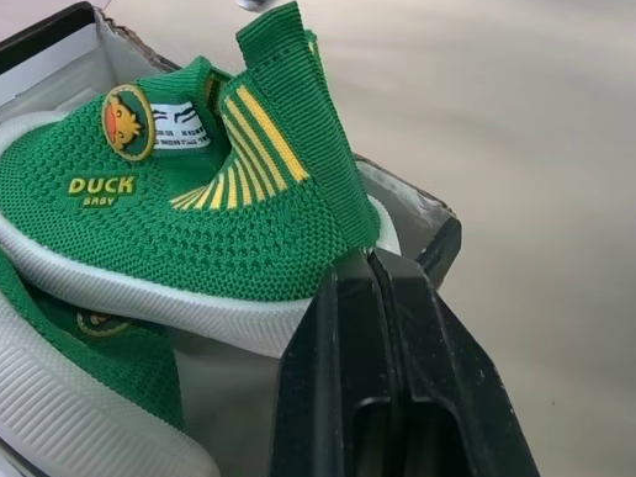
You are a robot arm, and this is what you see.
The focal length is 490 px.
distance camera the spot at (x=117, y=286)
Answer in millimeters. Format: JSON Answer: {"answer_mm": 122}
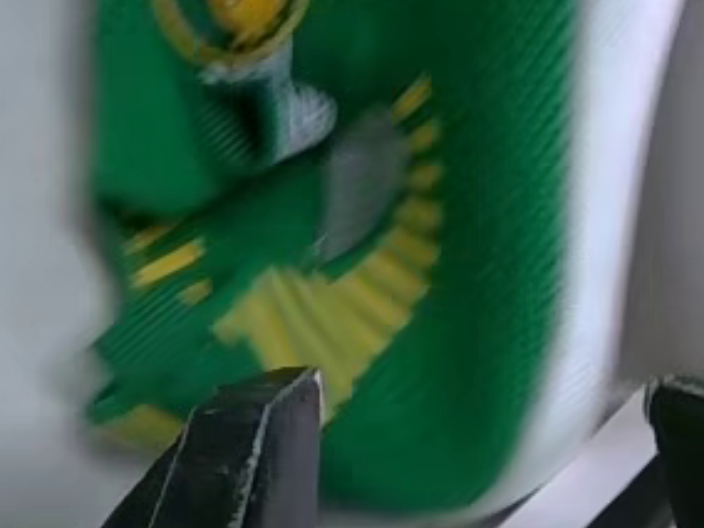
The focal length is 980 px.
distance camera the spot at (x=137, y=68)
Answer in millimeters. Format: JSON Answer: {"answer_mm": 137}
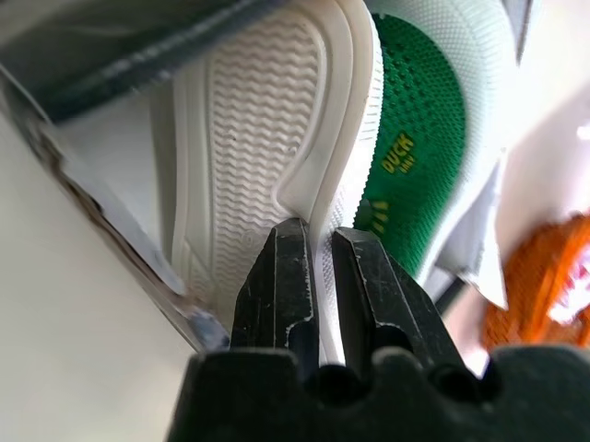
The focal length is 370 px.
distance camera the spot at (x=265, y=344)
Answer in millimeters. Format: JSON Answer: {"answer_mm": 62}
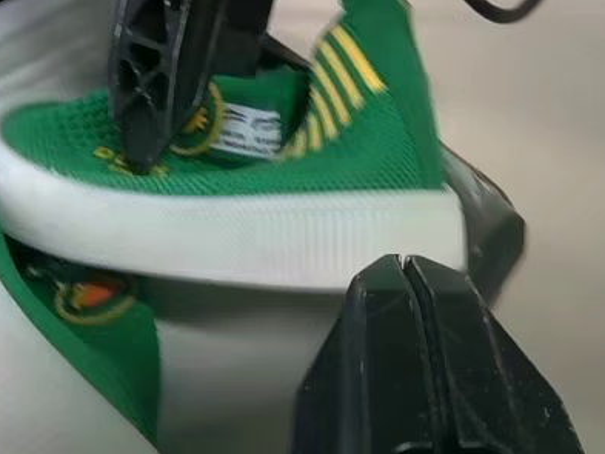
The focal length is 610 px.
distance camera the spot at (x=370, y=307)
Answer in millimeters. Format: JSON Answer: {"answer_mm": 73}
